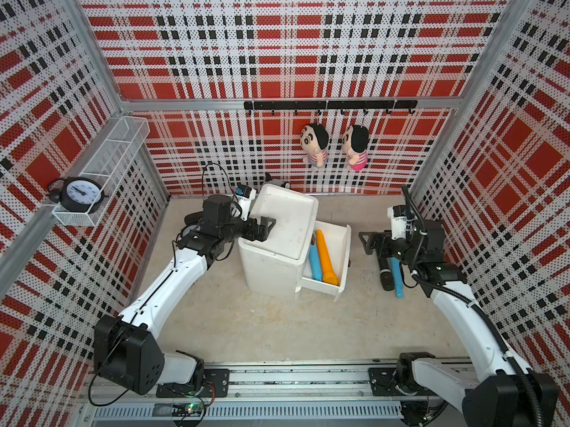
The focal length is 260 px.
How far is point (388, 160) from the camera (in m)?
1.145
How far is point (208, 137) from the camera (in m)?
1.042
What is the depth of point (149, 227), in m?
1.144
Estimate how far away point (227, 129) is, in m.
1.017
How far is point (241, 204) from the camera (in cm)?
69.8
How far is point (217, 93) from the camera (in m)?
0.902
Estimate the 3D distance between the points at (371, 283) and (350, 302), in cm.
11.7
